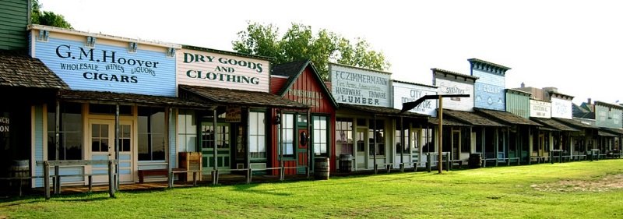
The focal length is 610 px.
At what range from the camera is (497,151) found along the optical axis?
31625mm

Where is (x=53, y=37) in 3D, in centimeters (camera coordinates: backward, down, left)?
(-1484, -176, 633)

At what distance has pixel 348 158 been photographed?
21.8 m

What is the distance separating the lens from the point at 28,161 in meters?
13.6

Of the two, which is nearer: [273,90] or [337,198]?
[337,198]

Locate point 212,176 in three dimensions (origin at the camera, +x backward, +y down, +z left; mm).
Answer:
(-16172, 1789, 2631)

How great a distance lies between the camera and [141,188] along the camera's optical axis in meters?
14.5

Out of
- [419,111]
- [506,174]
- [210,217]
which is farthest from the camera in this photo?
[419,111]

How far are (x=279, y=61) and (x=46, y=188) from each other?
44.0m

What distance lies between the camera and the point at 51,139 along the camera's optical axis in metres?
14.7

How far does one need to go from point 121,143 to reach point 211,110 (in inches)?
98.5

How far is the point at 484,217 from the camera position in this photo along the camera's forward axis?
10641 millimetres

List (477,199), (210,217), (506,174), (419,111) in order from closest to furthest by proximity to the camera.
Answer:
(210,217) → (477,199) → (506,174) → (419,111)

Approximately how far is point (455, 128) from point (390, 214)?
19.8 metres

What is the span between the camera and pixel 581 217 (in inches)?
412

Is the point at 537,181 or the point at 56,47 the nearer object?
the point at 56,47

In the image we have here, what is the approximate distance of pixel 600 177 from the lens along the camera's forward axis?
68.1 feet

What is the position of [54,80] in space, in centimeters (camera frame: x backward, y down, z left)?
(-1312, -62, 556)

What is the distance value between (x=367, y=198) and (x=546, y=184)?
6.87 metres

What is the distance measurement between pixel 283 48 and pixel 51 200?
4533 cm

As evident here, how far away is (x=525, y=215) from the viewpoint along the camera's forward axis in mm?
10742

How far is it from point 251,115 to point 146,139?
4.13 m

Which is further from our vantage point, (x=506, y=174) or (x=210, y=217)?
(x=506, y=174)
